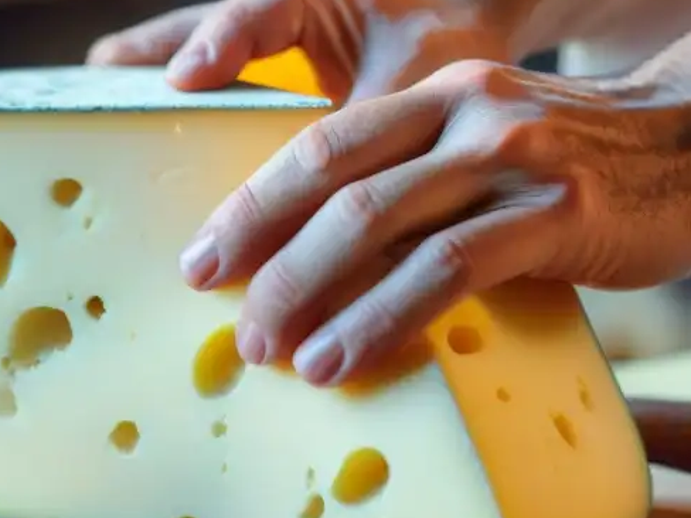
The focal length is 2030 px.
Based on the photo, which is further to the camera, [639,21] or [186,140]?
[639,21]

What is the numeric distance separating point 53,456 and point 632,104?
0.37 metres

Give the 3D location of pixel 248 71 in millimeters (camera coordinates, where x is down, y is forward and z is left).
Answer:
(-123, 1337, 64)

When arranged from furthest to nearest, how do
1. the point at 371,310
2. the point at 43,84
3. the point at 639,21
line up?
the point at 639,21 → the point at 43,84 → the point at 371,310

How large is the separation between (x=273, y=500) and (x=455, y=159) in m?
0.20

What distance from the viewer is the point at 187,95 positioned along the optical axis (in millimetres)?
1133

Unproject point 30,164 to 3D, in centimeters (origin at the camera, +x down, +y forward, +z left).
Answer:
(-5, 109, 17)

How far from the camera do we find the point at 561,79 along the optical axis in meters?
1.08

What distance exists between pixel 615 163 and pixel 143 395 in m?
0.27

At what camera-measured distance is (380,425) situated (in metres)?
0.97

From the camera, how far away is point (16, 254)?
111cm

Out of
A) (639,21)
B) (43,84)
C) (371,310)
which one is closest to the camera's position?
(371,310)

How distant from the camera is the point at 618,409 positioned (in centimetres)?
109

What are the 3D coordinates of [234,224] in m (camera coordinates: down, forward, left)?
(-0.02, 0.98, 0.05)

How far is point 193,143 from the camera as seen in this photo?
1051 millimetres

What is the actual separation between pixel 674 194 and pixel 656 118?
5 cm

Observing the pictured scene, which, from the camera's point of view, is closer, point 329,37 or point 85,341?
point 85,341

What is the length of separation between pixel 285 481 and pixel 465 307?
127mm

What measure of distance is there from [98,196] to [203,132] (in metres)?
0.07

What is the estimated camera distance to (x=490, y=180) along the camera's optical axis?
0.98m

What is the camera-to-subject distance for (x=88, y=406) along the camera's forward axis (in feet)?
3.57

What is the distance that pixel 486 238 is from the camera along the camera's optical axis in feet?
3.11
